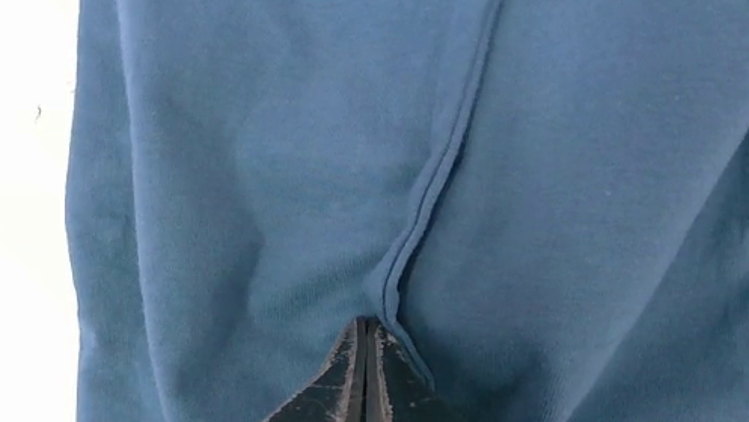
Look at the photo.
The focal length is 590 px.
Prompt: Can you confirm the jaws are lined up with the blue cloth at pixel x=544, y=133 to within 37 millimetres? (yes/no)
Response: No

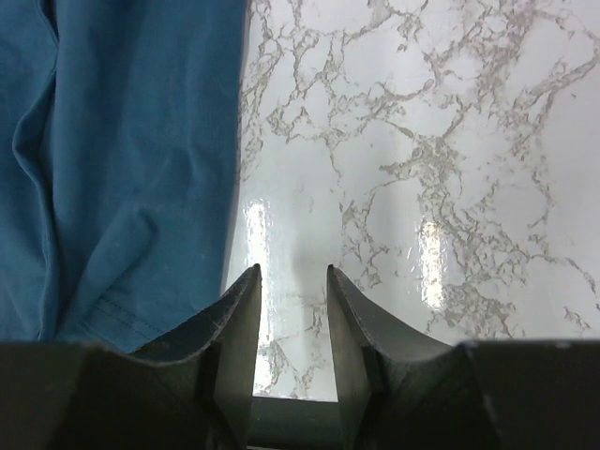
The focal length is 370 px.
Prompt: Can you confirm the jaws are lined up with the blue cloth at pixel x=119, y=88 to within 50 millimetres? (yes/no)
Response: No

